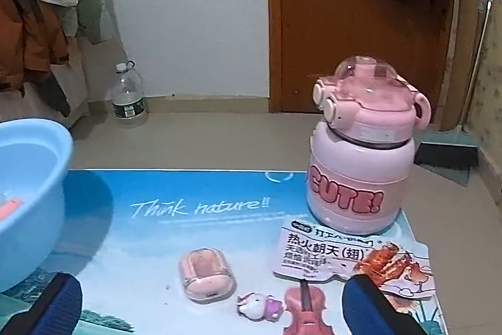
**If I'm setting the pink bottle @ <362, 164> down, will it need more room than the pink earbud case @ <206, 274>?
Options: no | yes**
yes

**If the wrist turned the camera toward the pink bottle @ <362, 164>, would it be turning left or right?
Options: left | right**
right

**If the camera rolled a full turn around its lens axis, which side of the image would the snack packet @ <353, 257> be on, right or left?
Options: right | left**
right

